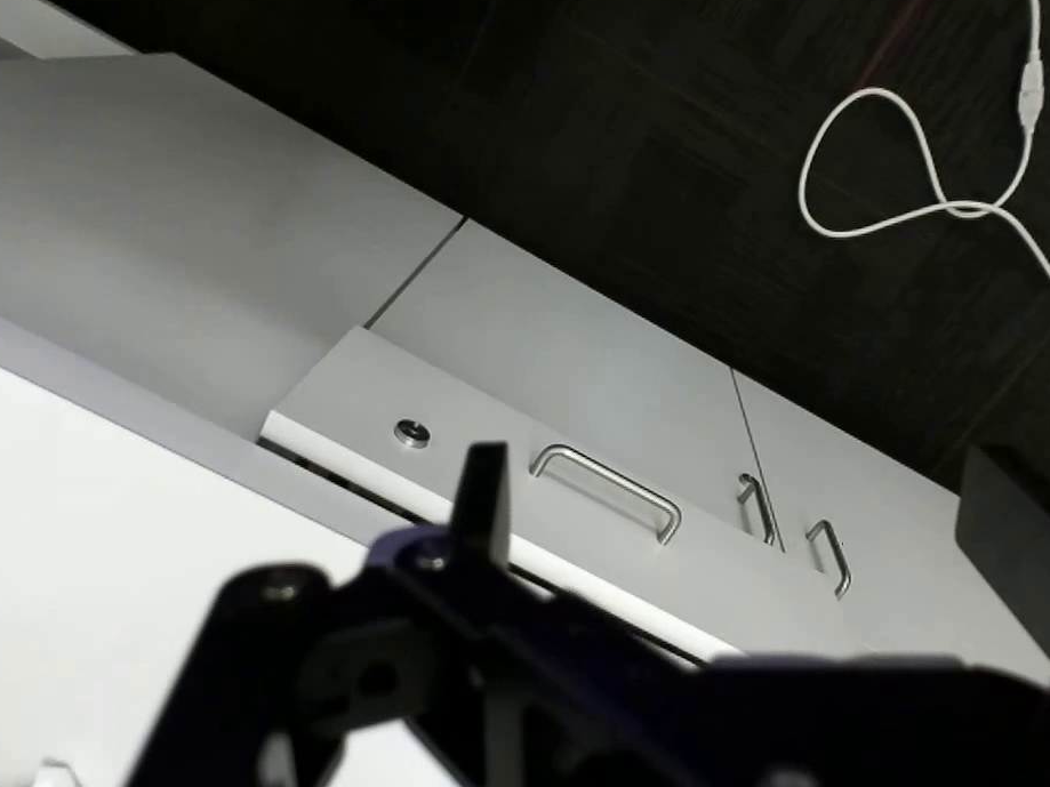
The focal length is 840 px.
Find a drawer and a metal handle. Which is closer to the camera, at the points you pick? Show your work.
Drawer: at (490, 316), depth ≈ 91.5 cm
Metal handle: at (551, 451), depth ≈ 57.9 cm
Comparison: 57.9 < 91.5
Answer: metal handle
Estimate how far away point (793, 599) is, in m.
0.636
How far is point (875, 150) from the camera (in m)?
1.239
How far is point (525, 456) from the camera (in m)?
0.603
